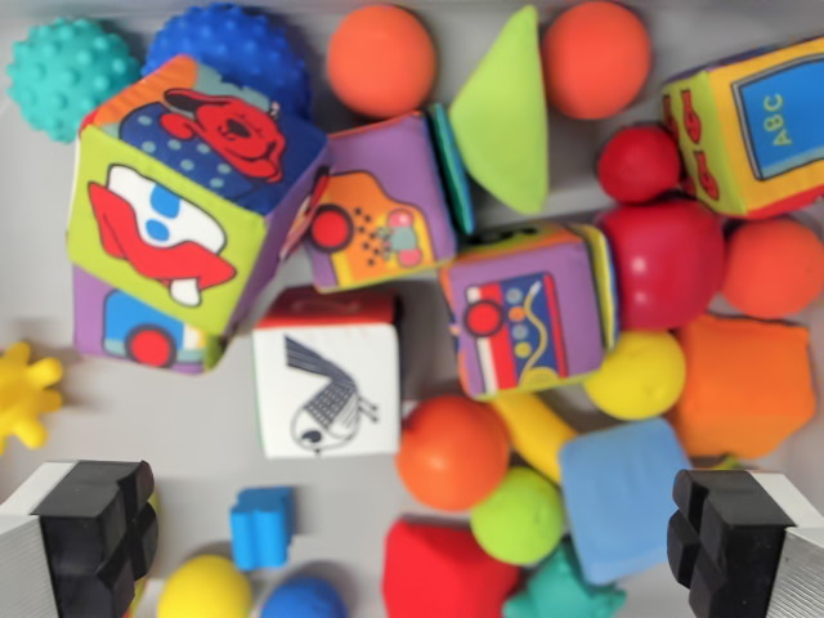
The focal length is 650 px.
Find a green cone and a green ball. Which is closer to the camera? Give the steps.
Green cone: at (505, 110), depth ~ 32.5 cm
Green ball: at (522, 515), depth ~ 41.2 cm
Compare the depths: 32.5 < 41.2
Closer to the camera: green cone
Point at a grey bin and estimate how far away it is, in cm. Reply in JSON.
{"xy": [142, 419], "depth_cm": 44.5}
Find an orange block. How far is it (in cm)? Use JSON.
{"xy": [747, 386], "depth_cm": 40.4}
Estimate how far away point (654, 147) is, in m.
0.370
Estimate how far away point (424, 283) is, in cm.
42.2
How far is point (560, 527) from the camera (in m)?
0.423
